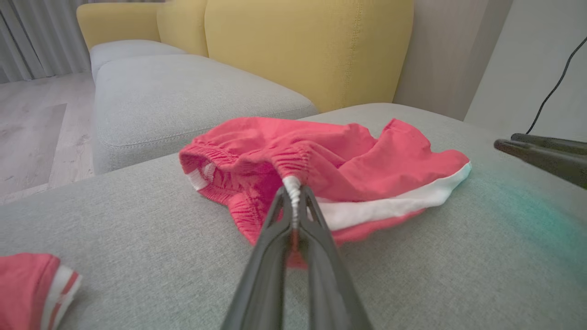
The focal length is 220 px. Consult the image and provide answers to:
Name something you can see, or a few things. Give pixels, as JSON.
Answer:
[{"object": "cloth", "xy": [321, 160]}]

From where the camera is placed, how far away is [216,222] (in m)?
0.193

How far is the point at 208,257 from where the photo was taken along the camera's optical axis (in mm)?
164

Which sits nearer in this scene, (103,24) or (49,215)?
(49,215)

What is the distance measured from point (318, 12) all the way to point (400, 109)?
0.381m

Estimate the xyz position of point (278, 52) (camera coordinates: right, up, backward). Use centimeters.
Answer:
(-5.9, 45.6, -82.2)

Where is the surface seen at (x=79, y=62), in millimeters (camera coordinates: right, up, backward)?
(-2414, 1270, -2385)

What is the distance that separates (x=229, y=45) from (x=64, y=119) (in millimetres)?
1149

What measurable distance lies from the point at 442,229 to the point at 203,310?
0.203 metres

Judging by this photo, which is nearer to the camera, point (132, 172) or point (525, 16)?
point (132, 172)

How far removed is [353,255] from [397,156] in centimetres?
15.7

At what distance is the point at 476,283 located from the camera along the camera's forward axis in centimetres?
16.1

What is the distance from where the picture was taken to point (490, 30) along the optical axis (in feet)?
2.129

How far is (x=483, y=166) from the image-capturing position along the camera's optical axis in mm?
303

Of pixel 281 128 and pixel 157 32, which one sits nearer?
pixel 281 128

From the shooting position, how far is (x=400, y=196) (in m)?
0.202

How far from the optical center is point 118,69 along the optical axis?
84.6 centimetres

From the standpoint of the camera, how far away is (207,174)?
0.218 m
